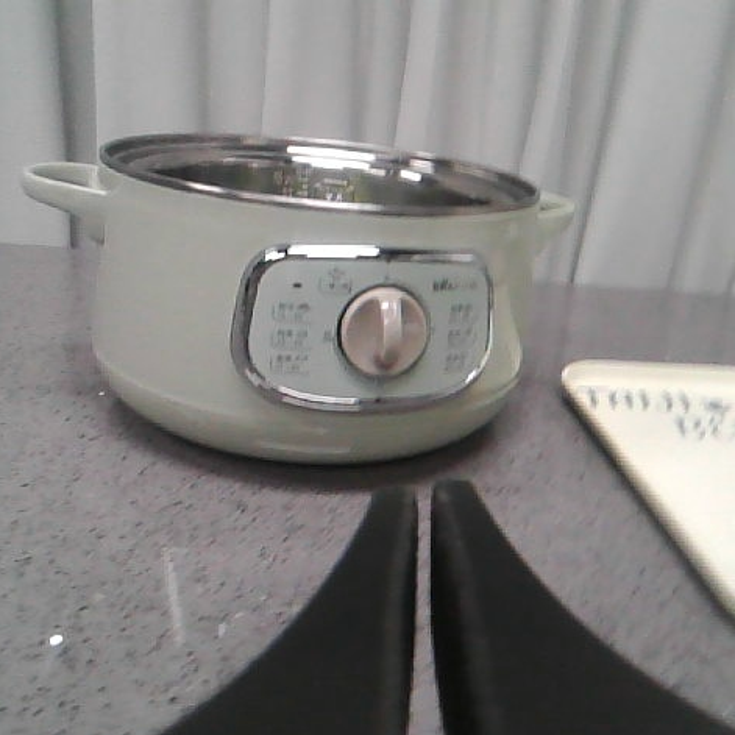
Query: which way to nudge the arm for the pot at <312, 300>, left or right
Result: Pretty sure it's left.
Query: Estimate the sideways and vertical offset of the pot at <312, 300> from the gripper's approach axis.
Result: Move the gripper 4.2 cm to the left and 3.3 cm down.
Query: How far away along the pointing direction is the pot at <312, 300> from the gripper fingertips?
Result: 21.2 cm more.
